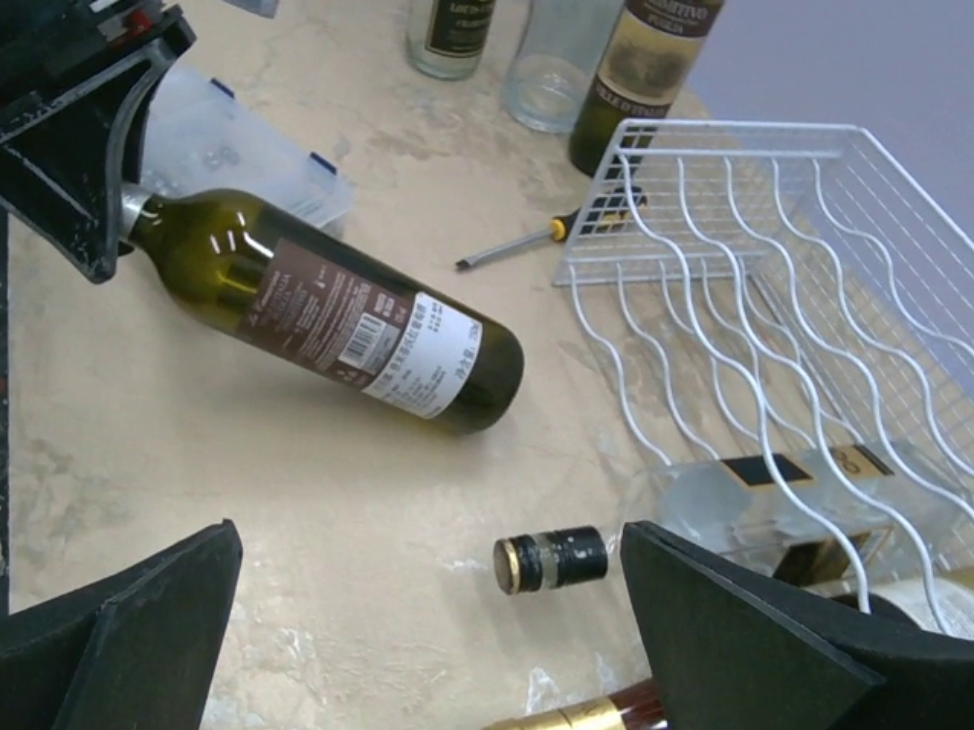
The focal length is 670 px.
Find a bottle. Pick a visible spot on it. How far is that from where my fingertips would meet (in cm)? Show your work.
Where the fingertips would meet: at (430, 538), depth ≈ 14.6 cm
Bottle: at (269, 281), depth ≈ 32.6 cm
Ahead = object depth − fingertip depth = 32.6 − 14.6 = 18.0 cm
Right of the fingertips ≈ -8.2 cm
Down from the fingertips ≈ -8.2 cm
Distance = √(ahead² + right² + down²) = √(18.0² + (-8.2)² + (-8.2)²) = 21.4 cm
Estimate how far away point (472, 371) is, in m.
0.375
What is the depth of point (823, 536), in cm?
33.9
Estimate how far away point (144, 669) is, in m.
0.097
